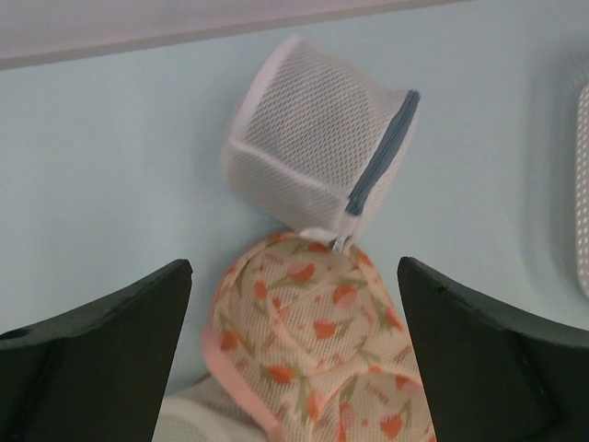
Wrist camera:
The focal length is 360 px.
Q: Tell me how much more distant the spot at pixel [128, 199] is than the spot at pixel [240, 173].
A. 0.09 meters
B. 0.18 meters
A: A. 0.09 meters
Q: Identify the one closer to the camera: the spot at pixel [238, 258] or the spot at pixel [230, 22].
A. the spot at pixel [230, 22]
B. the spot at pixel [238, 258]
A: B. the spot at pixel [238, 258]
Q: how far away is the spot at pixel [300, 299] from the camera in this shot
A. 0.20 meters
B. 0.33 meters
A: B. 0.33 meters
Q: Can you tell how far the spot at pixel [342, 416] is from the camera?
A. 0.03 meters
B. 0.14 meters
C. 0.31 meters
D. 0.07 meters
A: C. 0.31 meters
Q: The spot at pixel [33, 99] is how far from the camera?
A. 0.44 meters
B. 1.46 meters
C. 0.80 meters
A: A. 0.44 meters
Q: Give an estimate of the distance between the spot at pixel [300, 299] and the spot at pixel [230, 22].
A. 0.09 meters
B. 0.76 meters
C. 0.38 meters
D. 0.19 meters
A: C. 0.38 meters
